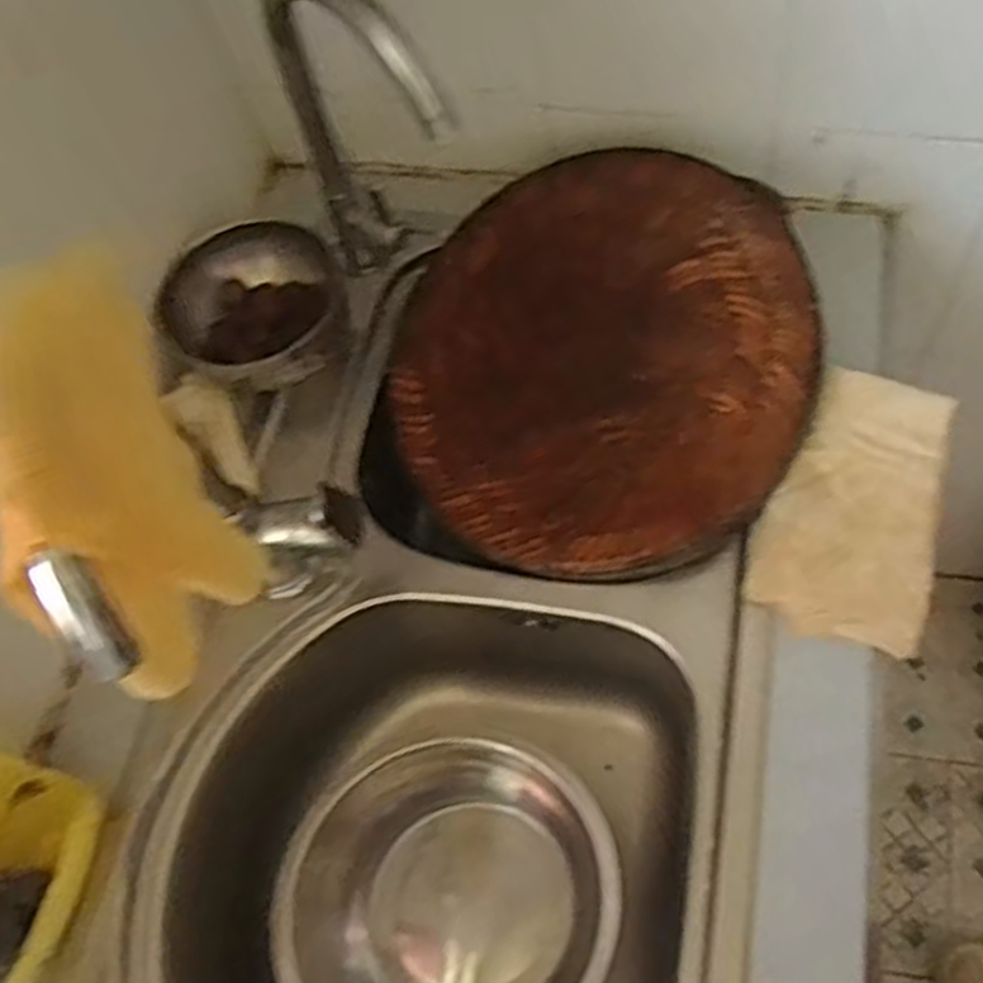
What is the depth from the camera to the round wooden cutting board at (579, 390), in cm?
77.5
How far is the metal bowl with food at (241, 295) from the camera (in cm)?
77.0
